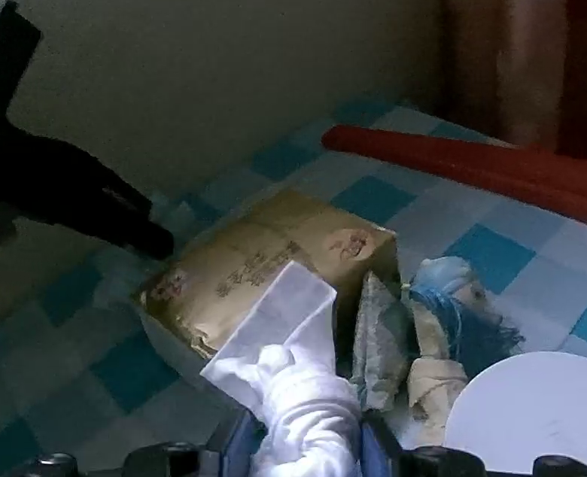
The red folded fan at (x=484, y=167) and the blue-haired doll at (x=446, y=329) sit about 0.201m from each other.
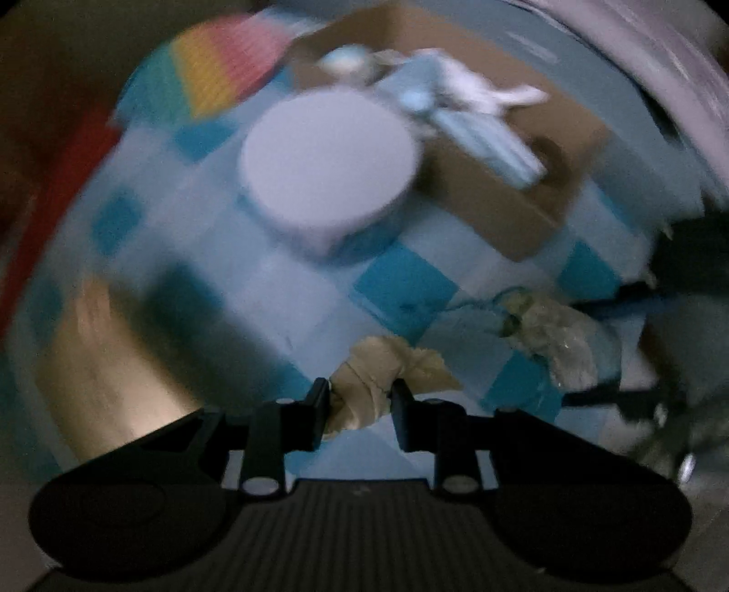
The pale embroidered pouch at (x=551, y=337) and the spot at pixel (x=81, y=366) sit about 0.240m from each other.
